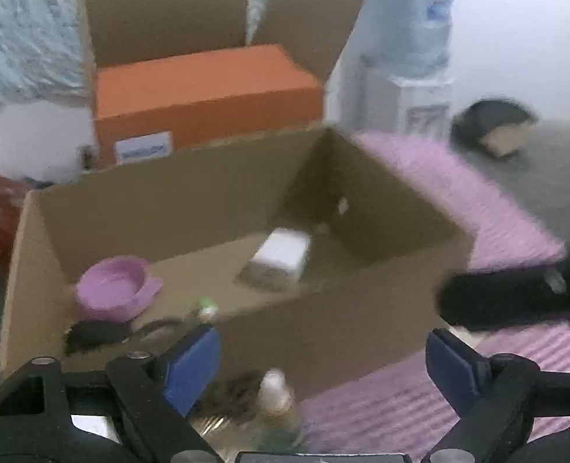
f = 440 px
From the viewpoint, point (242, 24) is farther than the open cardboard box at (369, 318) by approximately 772 mm.
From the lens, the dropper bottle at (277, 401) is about 208 mm away.
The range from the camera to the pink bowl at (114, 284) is 398 mm.
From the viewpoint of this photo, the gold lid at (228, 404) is 271 mm away.
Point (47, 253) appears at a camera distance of 355 mm.
